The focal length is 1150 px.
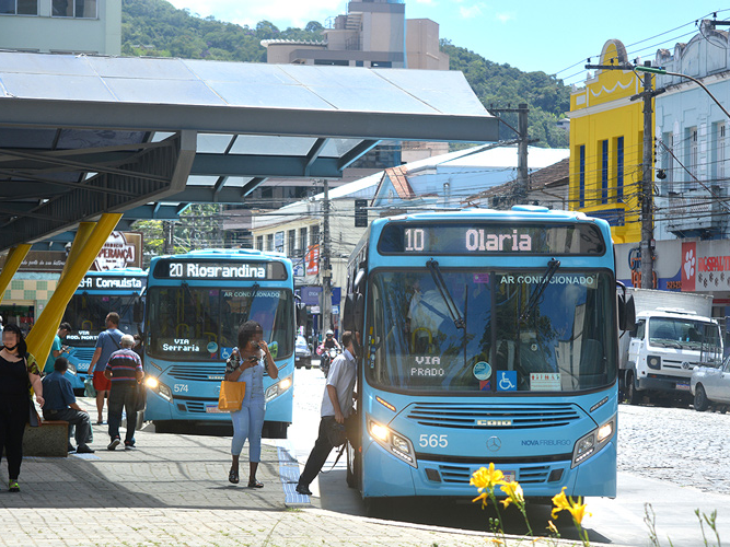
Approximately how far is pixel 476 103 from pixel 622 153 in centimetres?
3111

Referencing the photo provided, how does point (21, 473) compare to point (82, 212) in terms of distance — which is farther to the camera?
point (82, 212)

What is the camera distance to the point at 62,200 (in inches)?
790

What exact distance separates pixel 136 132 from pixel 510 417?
21.6ft

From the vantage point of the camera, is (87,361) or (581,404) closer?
(581,404)

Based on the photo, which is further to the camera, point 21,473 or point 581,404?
point 21,473

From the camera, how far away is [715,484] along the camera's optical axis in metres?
13.7

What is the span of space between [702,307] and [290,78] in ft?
75.0

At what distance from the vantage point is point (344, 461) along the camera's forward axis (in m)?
16.9

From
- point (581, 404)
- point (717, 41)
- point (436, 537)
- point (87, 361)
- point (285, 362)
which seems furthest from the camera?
point (717, 41)

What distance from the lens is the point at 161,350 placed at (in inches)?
712

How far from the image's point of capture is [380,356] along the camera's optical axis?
34.5 feet

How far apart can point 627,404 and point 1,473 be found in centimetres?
2182

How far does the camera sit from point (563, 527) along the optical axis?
420 inches

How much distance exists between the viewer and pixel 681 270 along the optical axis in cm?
3895

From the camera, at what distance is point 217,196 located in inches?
829

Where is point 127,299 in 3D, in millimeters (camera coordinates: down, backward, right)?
(647, -28803, -5976)

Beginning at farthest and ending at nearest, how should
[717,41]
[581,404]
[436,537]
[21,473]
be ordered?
[717,41] > [21,473] > [581,404] > [436,537]

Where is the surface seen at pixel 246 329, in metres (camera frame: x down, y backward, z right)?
(0.58, -11.74, -1.21)

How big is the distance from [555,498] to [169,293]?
14359mm

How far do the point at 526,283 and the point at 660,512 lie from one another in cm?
281

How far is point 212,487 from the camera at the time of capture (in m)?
11.8

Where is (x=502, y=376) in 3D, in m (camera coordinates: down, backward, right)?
(0.94, -10.40, 1.25)
